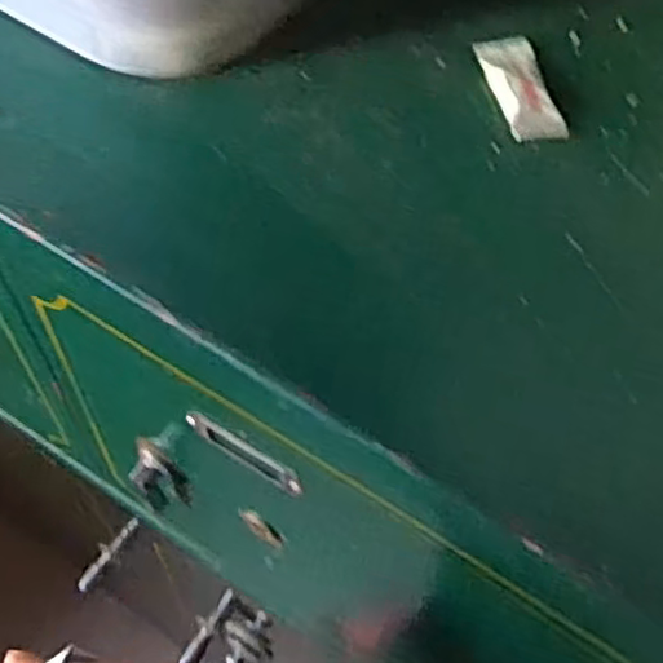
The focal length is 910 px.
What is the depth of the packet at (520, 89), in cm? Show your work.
Edge pixels: (497, 40), (543, 141)
Actual size ≈ 4.6 cm
Size in the image = √((543 - 497)² + (141 - 40)²) = 111 px
Depth = focal length · actual size / size in the image = 910 · 4.6 / 111 = 37.7 cm
